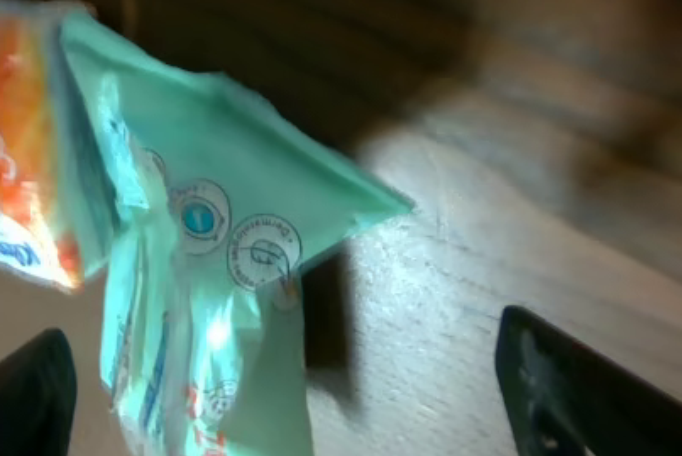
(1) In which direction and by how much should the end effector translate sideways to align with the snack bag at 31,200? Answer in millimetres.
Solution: left by 58 millimetres
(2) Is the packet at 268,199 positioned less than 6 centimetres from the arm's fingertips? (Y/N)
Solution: Y
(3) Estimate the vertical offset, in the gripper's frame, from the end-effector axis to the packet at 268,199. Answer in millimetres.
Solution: up by 23 millimetres
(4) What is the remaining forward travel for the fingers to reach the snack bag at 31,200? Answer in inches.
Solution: 1.8 inches
